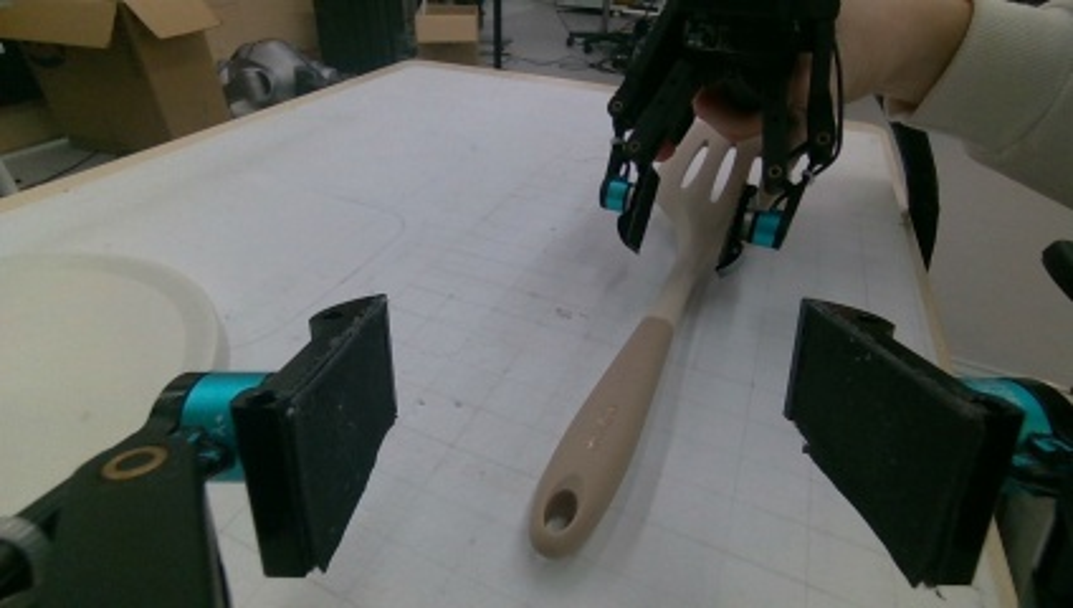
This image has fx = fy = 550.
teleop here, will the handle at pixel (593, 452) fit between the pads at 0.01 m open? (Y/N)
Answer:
N
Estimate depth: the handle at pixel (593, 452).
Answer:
Relative to the camera, the handle at pixel (593, 452) sits at a depth of 0.173 m.
